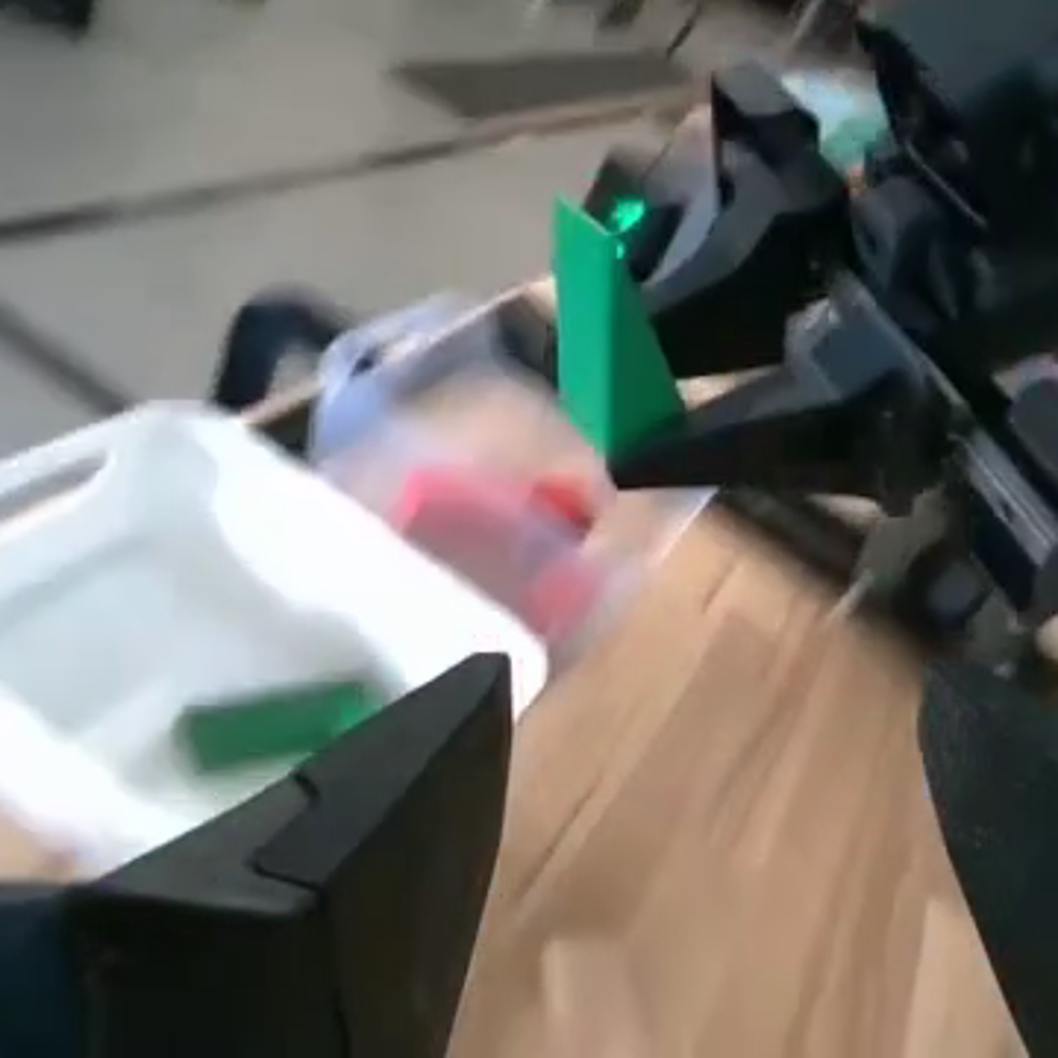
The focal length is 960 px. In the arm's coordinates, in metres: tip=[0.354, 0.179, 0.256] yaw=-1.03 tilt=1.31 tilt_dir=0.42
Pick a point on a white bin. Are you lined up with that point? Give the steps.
White bin: at (142, 574)
Spot straight below the gripper: below the image
Gap right in the image ~ -0.137 m
Gap up in the image ~ 0.242 m
Image right, in the arm's axes = (cos(yaw), sin(yaw)) = (cos(-1.03), sin(-1.03)) = (0.515, -0.857)
Image up, in the arm's axes = (-sin(yaw), cos(yaw)) = (0.857, 0.515)
Move = gap right * image right + gap up * image up = -0.137 * (0.515, -0.857) + 0.242 * (0.857, 0.515) = (0.137, 0.242) m
New position = tip + move = (0.354, 0.179) + (0.137, 0.242) = (0.491, 0.421) m
Length of the move = sqrt(0.137**2 + 0.242**2) = 0.278 m
Lined up (within 0.02 m)? 0.278 >= 0.02, so no
